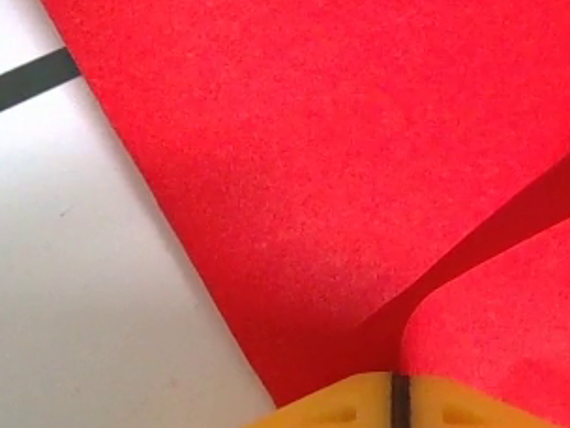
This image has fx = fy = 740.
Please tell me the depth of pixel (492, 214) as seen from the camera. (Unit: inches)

3.9 in

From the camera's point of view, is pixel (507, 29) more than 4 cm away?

Yes

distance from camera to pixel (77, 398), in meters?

0.093 m

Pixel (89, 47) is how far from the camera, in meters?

0.093 m

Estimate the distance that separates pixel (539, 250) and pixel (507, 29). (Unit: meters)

0.032 m

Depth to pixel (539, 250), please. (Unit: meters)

0.100 m

